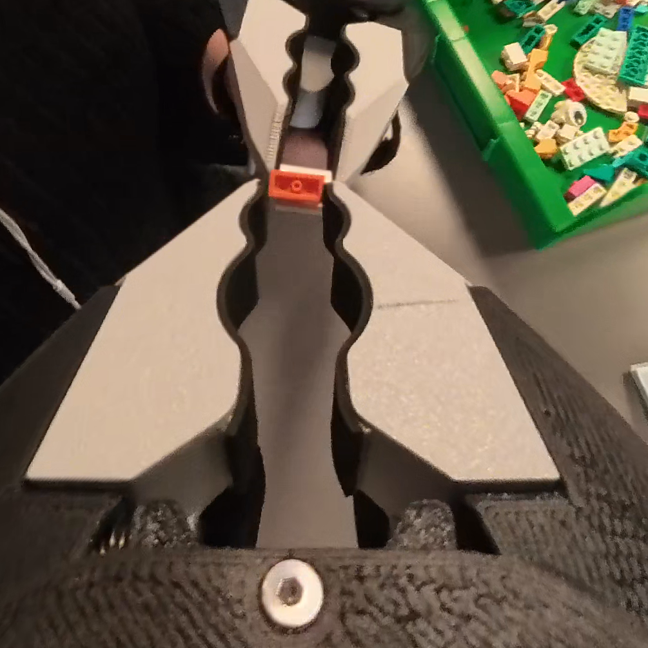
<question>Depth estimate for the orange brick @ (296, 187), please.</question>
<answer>5.7 inches.</answer>
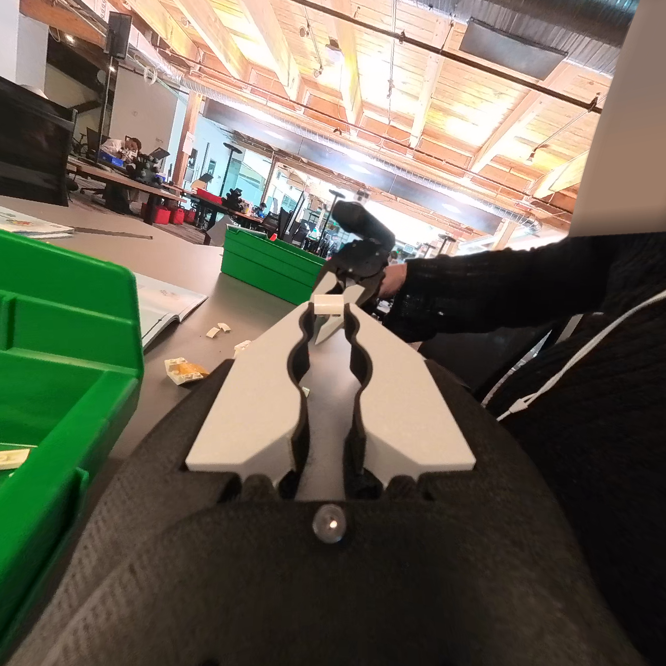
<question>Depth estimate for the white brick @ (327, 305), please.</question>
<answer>5.6 inches.</answer>
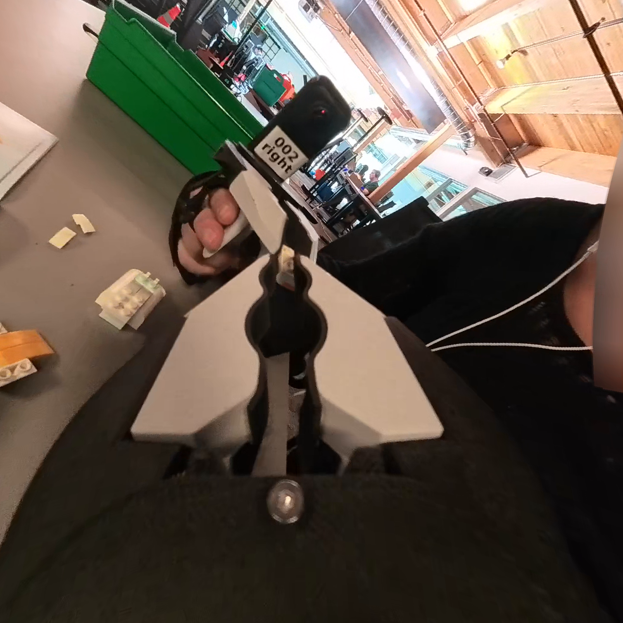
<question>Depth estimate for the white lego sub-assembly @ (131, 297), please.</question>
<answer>7.5 inches.</answer>
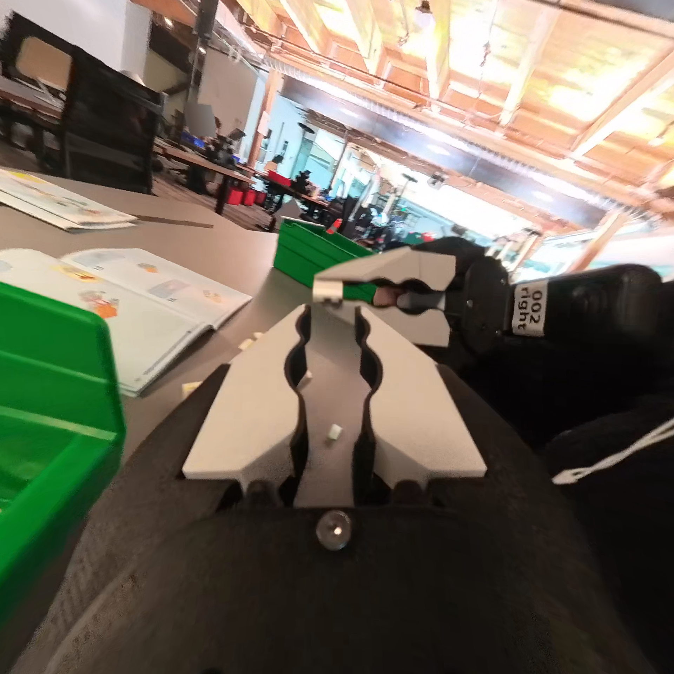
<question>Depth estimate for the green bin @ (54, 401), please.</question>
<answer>4.4 inches.</answer>
